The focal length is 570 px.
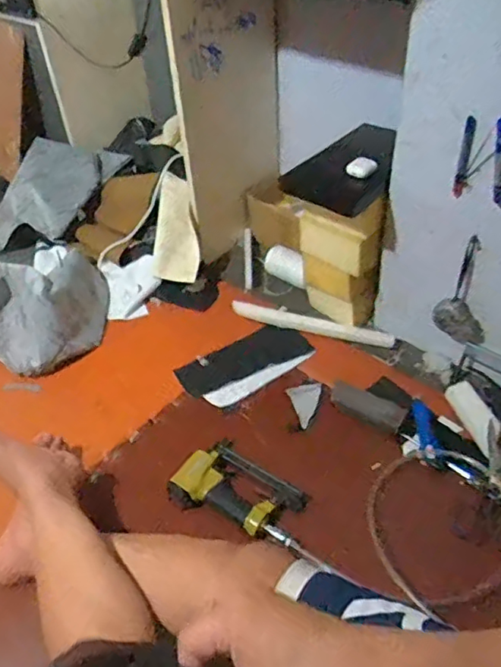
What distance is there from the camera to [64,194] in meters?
1.402

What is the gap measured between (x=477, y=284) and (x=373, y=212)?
22.9 cm

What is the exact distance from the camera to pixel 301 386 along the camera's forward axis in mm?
1094

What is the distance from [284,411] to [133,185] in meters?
0.744

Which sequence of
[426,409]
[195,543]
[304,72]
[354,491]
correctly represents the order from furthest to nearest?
[304,72], [426,409], [354,491], [195,543]

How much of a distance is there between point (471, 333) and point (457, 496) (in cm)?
30.5

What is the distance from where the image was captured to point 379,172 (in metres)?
0.975

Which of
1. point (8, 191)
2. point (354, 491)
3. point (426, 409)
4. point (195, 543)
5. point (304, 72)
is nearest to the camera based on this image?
point (195, 543)

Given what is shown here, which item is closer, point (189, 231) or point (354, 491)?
point (354, 491)

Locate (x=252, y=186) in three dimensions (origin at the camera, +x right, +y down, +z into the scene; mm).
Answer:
(4, -354, 1340)

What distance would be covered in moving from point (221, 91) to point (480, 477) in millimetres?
906

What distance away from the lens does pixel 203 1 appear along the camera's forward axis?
1023 mm

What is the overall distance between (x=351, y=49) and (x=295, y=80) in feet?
0.593

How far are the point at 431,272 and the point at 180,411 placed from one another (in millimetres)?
532

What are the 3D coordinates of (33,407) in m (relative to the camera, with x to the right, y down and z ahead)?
(-0.429, 0.146, 1.110)

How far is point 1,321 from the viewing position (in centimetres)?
122.8

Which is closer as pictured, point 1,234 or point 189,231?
point 189,231

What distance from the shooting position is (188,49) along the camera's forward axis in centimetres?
106.1

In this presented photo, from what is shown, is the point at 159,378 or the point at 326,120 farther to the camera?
the point at 326,120

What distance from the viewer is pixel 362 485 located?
3.138ft

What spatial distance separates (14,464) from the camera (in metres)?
0.833

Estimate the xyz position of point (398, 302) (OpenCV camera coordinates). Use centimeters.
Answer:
(28.9, -6.1, 111.8)

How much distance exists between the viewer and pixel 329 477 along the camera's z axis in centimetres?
97.5
